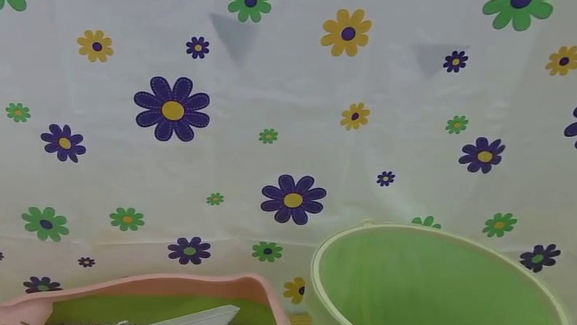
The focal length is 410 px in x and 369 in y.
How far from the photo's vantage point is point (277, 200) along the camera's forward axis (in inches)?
24.81

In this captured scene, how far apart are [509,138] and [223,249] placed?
460 millimetres

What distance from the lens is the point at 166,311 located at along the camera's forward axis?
0.649 metres

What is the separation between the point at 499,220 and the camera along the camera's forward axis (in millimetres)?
682

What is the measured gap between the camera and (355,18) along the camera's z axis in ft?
1.686

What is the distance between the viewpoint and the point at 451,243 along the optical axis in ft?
1.826

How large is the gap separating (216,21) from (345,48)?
0.158 meters

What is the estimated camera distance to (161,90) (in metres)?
0.518

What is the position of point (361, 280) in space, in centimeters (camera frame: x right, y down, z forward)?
(10.3, 18.5, 57.8)

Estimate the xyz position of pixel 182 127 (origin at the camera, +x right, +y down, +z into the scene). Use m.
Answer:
(-0.142, -0.051, 0.544)

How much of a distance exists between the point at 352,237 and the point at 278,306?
5.77 inches

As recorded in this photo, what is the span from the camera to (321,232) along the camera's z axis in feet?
2.185

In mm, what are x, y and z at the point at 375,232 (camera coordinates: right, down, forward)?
(118, 106, 567)

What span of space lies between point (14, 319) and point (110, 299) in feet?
0.453

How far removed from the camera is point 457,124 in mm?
599

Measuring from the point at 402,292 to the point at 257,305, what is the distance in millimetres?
233

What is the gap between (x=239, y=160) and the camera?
59.2 cm
